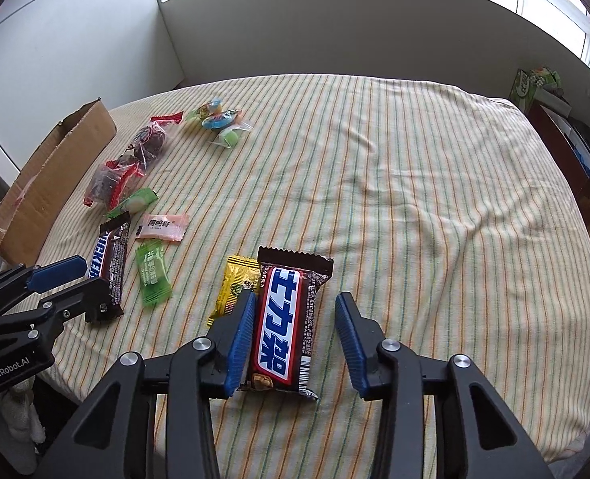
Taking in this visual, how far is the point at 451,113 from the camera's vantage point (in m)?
0.211

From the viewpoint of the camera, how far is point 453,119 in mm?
205

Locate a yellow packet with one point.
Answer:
(237, 286)

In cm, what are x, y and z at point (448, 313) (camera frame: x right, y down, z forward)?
(8.8, 4.3, 11.7)

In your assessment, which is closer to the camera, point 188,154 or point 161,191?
point 161,191

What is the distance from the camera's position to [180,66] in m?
0.631

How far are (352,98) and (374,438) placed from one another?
29.4 cm

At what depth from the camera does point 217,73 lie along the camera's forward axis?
2.145 feet

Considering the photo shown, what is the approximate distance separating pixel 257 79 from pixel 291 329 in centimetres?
31.2

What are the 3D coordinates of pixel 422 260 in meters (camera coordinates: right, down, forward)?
(0.077, 0.013, 0.134)

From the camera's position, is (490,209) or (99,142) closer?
(490,209)

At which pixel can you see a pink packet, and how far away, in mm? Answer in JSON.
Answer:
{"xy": [163, 226], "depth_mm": 166}

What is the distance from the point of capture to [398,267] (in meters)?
0.134

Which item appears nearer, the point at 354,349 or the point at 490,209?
the point at 354,349

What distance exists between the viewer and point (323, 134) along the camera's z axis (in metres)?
0.205

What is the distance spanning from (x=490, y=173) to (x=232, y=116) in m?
0.246

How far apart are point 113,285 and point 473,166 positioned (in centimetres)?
30.3

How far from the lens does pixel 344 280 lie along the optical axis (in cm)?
13.6

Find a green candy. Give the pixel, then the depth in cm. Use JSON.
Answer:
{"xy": [153, 274], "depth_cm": 14.6}

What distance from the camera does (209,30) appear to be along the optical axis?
51.4 centimetres
